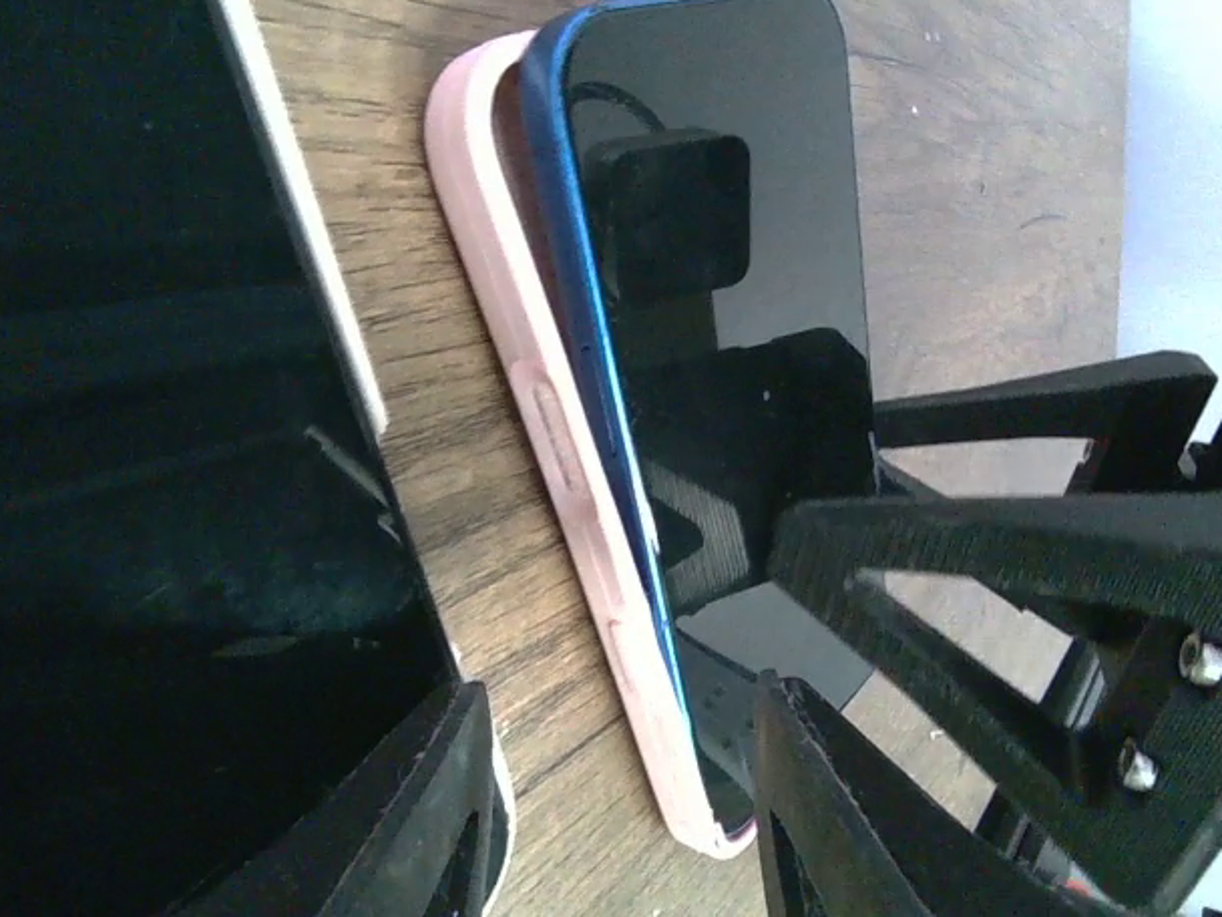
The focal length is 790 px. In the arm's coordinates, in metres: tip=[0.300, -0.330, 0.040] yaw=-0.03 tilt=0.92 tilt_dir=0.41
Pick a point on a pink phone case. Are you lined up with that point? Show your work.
Pink phone case: at (463, 151)
Where the gripper would land if lowered vertically: (460, 669)
Offset right in the image ≈ -0.005 m
Offset up in the image ≈ 0.071 m
Image right, in the arm's axes = (cos(yaw), sin(yaw)) = (cos(-0.03), sin(-0.03)) = (1.000, -0.030)
Image up, in the arm's axes = (-sin(yaw), cos(yaw)) = (0.030, 1.000)
Move = offset right × image right + offset up × image up = -0.005 × (1.000, -0.030) + 0.071 × (0.030, 1.000) = (-0.003, 0.071) m
Goal = tip + move = (0.300, -0.330) + (-0.003, 0.071) = (0.297, -0.259) m
Distance to move = √((-0.003)² + 0.071²) = 0.071 m
Lined up (within 0.02 m)? 0.071 ≥ 0.02, so no
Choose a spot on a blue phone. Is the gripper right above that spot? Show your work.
Blue phone: at (686, 117)
Where the gripper would land if lowered vertically: (460, 669)
Offset right in the image ≈ 0.028 m
Offset up in the image ≈ 0.080 m
Image right, in the arm's axes = (cos(yaw), sin(yaw)) = (cos(-0.03), sin(-0.03)) = (1.000, -0.030)
Image up, in the arm's axes = (-sin(yaw), cos(yaw)) = (0.030, 1.000)
Move = offset right × image right + offset up × image up = 0.028 × (1.000, -0.030) + 0.080 × (0.030, 1.000) = (0.030, 0.079) m
Goal = tip + move = (0.300, -0.330) + (0.030, 0.079) = (0.330, -0.251) m
Distance to move = √(0.030² + 0.079²) = 0.085 m
Lined up (within 0.02 m)? 0.085 ≥ 0.02, so no
